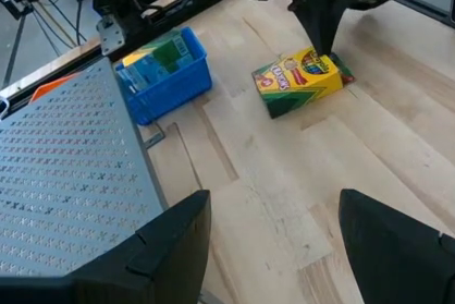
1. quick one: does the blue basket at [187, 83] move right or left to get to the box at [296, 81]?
right
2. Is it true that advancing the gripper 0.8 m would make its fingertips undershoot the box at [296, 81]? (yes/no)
no
